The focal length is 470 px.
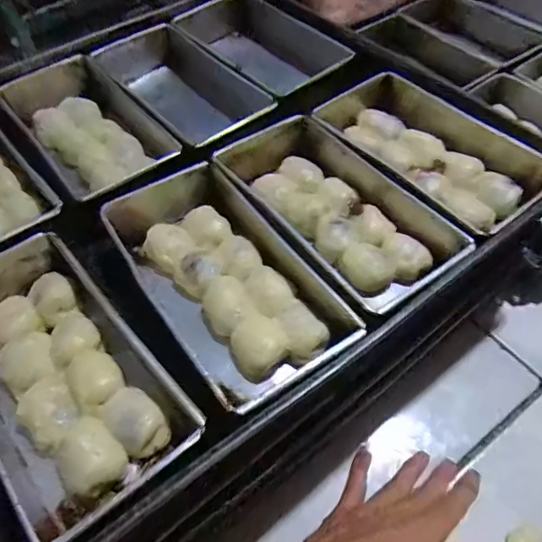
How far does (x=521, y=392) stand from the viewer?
0.43 metres

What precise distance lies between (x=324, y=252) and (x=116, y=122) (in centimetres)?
27.6

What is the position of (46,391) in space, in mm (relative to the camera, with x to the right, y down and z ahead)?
(-147, 79, 308)

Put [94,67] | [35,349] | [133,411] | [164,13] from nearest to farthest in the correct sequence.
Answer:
[133,411] → [35,349] → [94,67] → [164,13]

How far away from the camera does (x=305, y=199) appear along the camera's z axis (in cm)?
40.0

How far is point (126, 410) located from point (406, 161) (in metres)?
0.32

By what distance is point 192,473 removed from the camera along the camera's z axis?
240mm

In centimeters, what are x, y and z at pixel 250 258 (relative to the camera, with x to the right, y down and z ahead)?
(-1.6, -1.0, 36.9)

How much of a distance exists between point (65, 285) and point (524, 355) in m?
0.41

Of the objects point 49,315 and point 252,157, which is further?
point 252,157

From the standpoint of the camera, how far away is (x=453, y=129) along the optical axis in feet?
1.49

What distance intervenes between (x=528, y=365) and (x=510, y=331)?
0.120 feet

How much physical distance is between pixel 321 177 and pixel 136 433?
0.863ft

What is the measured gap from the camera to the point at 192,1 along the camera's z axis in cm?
56.2

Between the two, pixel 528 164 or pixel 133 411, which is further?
pixel 528 164

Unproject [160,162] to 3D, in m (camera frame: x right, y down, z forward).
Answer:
(-0.094, -0.093, 0.402)

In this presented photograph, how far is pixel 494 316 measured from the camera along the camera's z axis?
474mm

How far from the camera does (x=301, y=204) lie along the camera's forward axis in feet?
1.31

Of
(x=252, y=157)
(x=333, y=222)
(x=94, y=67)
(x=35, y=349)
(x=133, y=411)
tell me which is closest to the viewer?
(x=133, y=411)

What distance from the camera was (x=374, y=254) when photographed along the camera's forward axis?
14.44 inches

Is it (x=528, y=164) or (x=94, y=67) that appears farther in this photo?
(x=94, y=67)

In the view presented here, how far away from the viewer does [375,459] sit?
39.1 centimetres

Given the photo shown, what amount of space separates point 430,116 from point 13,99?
16.68 inches
